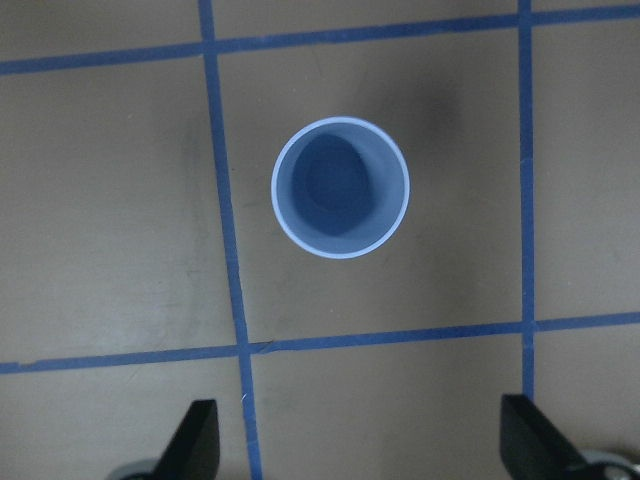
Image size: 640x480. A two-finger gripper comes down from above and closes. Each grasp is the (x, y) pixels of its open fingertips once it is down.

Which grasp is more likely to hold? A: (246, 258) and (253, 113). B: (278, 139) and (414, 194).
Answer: B

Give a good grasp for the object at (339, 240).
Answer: [[277, 225], [402, 148]]

